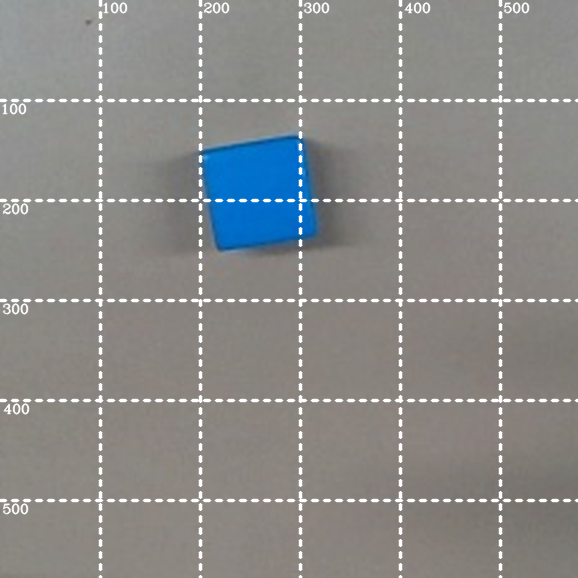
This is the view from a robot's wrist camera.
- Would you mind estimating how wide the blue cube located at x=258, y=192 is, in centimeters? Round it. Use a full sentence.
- A gripper closing on the blue cube located at x=258, y=192 needs an opening of about 5 cm.
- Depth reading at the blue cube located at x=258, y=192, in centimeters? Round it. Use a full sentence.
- The blue cube located at x=258, y=192 has a depth from the camera of 47 cm.
